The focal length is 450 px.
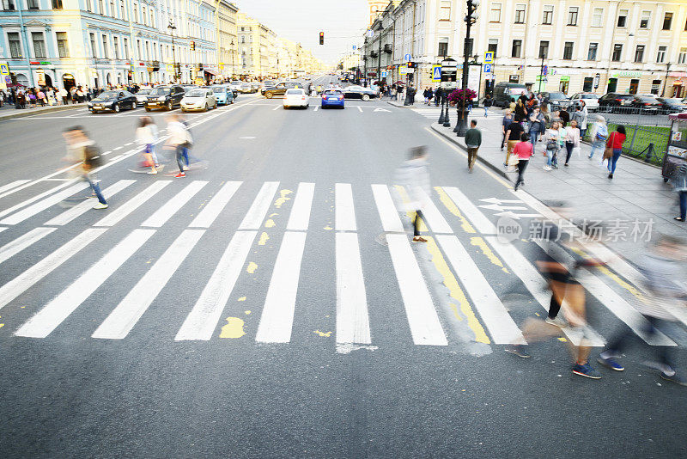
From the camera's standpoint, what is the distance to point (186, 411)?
411cm

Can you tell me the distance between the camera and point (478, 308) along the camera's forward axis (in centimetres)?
594

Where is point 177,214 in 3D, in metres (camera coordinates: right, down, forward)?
(-3.53, -0.32, 9.62)

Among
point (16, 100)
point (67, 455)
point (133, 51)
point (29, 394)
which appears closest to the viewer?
point (67, 455)

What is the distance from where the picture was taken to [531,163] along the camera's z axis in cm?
1505

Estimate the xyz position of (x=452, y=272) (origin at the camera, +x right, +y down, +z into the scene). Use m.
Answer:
(1.68, 0.67, 6.99)

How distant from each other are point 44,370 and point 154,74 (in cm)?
6977

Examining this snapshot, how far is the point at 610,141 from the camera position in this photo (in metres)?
13.0

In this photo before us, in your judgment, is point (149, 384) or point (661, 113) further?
point (661, 113)

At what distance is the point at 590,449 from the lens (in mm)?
3713

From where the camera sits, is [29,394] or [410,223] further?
[410,223]

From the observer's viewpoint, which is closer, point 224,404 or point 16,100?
point 224,404

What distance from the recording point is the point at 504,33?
169 ft

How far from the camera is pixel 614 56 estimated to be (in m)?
53.5

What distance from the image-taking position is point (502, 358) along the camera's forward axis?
16.1 ft

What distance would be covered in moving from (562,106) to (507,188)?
23.5 m

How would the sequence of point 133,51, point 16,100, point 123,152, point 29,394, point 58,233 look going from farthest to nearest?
point 133,51
point 16,100
point 123,152
point 58,233
point 29,394

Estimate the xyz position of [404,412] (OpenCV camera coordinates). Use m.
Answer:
(0.56, 1.66, 4.12)

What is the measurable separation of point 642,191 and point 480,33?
149 feet

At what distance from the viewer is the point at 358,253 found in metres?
7.64

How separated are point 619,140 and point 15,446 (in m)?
14.5

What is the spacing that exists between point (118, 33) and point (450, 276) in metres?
59.5

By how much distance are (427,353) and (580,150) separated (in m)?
16.0
